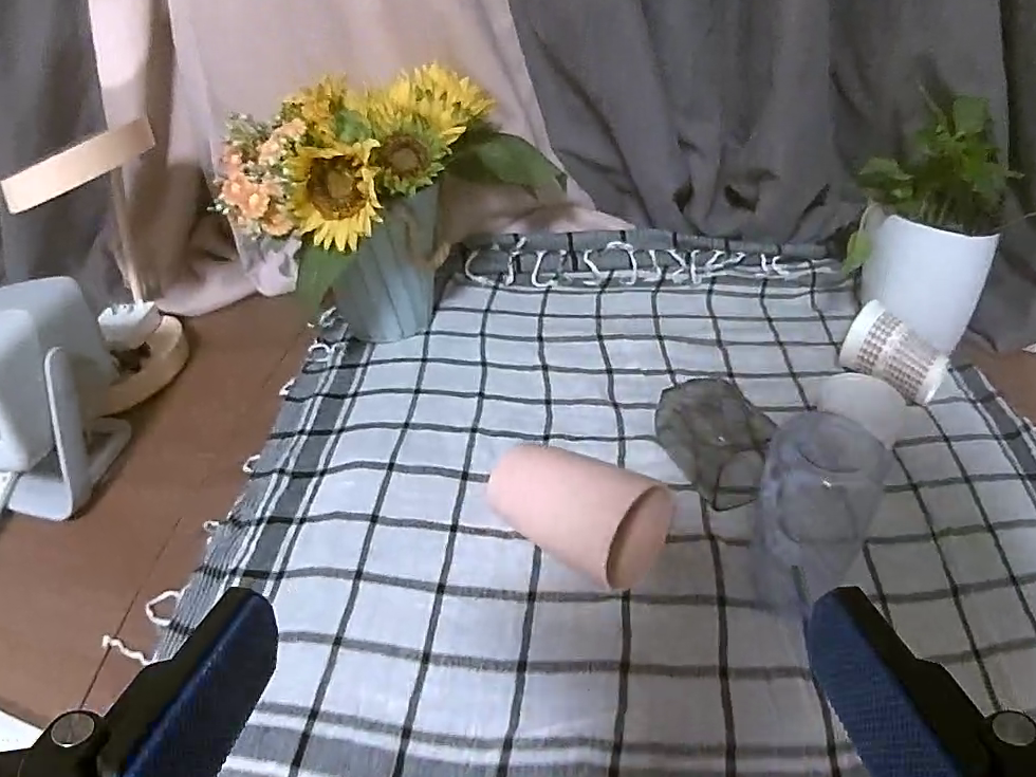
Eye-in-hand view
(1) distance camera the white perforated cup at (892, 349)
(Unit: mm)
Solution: ~525 mm.
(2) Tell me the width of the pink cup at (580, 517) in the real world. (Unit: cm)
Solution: ~6.7 cm.
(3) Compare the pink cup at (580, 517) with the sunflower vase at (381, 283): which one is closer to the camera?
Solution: The pink cup.
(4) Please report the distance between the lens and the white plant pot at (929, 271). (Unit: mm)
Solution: ~515 mm.
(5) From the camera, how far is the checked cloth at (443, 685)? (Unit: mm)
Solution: ~352 mm.
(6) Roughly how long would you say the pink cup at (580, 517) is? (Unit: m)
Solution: ~0.122 m.
